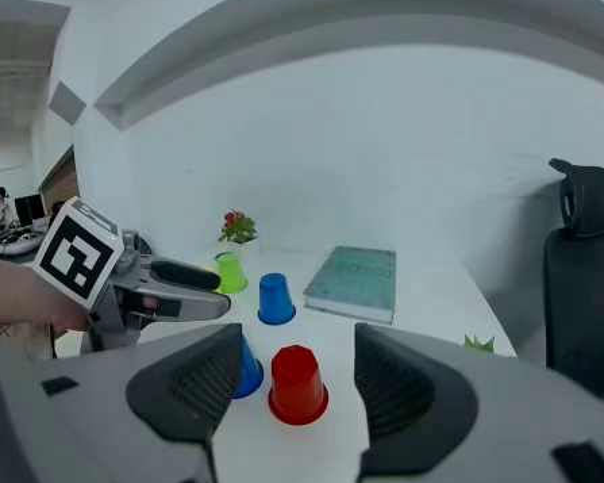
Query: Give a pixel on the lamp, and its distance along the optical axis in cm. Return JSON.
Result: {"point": null, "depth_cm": null}
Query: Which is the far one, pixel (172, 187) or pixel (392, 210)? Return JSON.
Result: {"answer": "pixel (172, 187)"}
